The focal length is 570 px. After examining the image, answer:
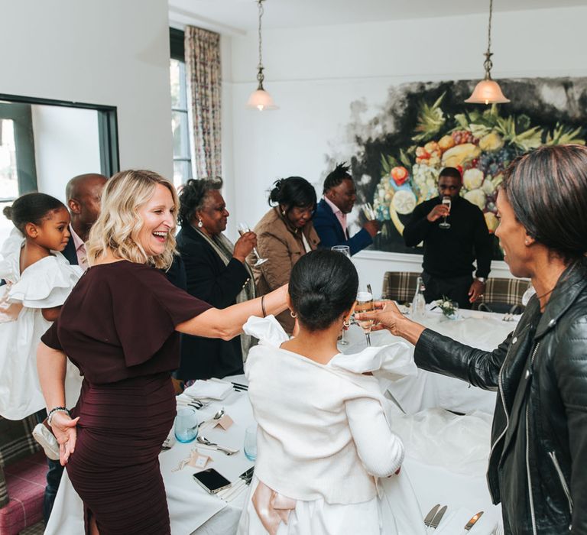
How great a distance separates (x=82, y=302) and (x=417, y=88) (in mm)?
5241

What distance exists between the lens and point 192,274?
3.10 meters

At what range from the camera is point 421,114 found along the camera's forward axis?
20.2 feet

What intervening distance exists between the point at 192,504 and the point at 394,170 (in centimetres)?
515

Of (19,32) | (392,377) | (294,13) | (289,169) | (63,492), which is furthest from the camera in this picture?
(289,169)

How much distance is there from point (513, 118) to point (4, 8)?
4600 millimetres

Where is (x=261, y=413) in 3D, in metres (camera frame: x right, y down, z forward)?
(-0.08, 0.38, 1.49)

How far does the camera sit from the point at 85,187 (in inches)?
112

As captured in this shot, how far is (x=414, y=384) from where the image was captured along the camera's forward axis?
305cm

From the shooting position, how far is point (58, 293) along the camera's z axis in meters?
2.34

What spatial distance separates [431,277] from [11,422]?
3.47 metres

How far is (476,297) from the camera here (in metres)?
4.81

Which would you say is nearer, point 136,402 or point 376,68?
point 136,402

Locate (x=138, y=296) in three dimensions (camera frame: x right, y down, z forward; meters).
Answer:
(-0.45, 0.08, 1.68)

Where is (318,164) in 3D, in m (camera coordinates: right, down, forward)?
(0.30, -1.22, 6.80)

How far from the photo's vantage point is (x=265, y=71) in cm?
696

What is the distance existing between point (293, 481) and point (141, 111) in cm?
339

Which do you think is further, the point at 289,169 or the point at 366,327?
the point at 289,169

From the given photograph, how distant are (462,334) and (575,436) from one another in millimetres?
2444

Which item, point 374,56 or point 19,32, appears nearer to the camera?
point 19,32

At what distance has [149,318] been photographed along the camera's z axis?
1.68m

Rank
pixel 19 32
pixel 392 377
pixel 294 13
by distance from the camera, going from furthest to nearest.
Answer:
pixel 294 13, pixel 19 32, pixel 392 377

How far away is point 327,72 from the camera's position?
6.59 meters
